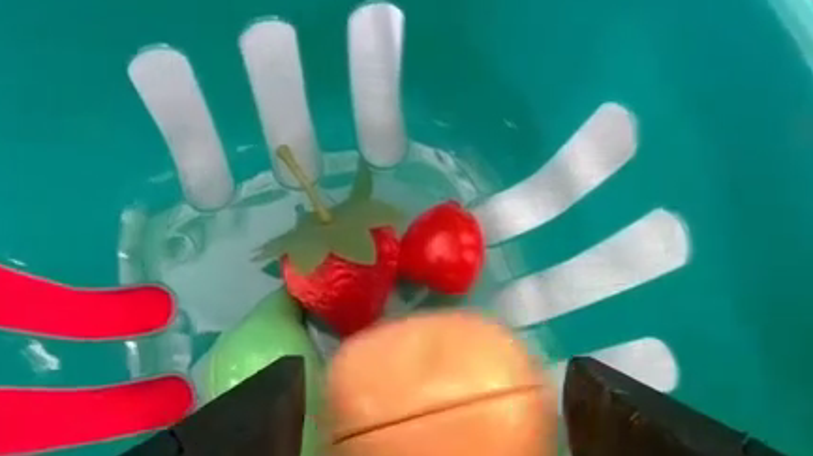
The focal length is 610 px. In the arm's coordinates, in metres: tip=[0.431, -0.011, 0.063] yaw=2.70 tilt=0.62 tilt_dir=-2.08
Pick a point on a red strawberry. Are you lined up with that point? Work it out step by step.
Red strawberry: pixel (338, 286)
Where the gripper would land if lowered vertically: (439, 384)
Offset right in the image ≈ -0.020 m
Offset up in the image ≈ 0.027 m
Image right, in the arm's axes = (cos(yaw), sin(yaw)) = (cos(2.70), sin(2.70)) = (-0.904, 0.427)
Image up, in the arm's axes = (-sin(yaw), cos(yaw)) = (-0.427, -0.904)
Move = offset right × image right + offset up × image up = -0.020 × (-0.904, 0.427) + 0.027 × (-0.427, -0.904) = (0.007, -0.033) m
Target = tip + move = (0.431, -0.011) + (0.007, -0.033) = (0.438, -0.044) m
Distance to move = √(0.007² + (-0.033)²) = 0.034 m
Lined up (within 0.02 m)? 0.034 ≥ 0.02, so no
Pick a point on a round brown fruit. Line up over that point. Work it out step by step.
Round brown fruit: pixel (438, 425)
Where the gripper would land if lowered vertically: (439, 384)
Offset right in the image ≈ -0.001 m
Offset up in the image ≈ -0.007 m
Image right, in the arm's axes = (cos(yaw), sin(yaw)) = (cos(2.70), sin(2.70)) = (-0.904, 0.427)
Image up, in the arm's axes = (-sin(yaw), cos(yaw)) = (-0.427, -0.904)
Move = offset right × image right + offset up × image up = -0.001 × (-0.904, 0.427) + (-0.007) × (-0.427, -0.904) = (0.004, 0.006) m
Target = tip + move = (0.431, -0.011) + (0.004, 0.006) = (0.435, -0.005) m
Distance to move = √(0.004² + 0.006²) = 0.007 m
Lined up before the move (within 0.02 m)? 0.007 < 0.02, so yes
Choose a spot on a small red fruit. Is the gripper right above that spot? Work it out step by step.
Small red fruit: pixel (438, 248)
Where the gripper would land if lowered vertically: (439, 384)
Offset right in the image ≈ 0.006 m
Offset up in the image ≈ 0.041 m
Image right, in the arm's axes = (cos(yaw), sin(yaw)) = (cos(2.70), sin(2.70)) = (-0.904, 0.427)
Image up, in the arm's axes = (-sin(yaw), cos(yaw)) = (-0.427, -0.904)
Move = offset right × image right + offset up × image up = 0.006 × (-0.904, 0.427) + 0.041 × (-0.427, -0.904) = (-0.023, -0.035) m
Target = tip + move = (0.431, -0.011) + (-0.023, -0.035) = (0.408, -0.046) m
Distance to move = √((-0.023)² + (-0.035)²) = 0.042 m
Lined up (within 0.02 m)? 0.042 ≥ 0.02, so no
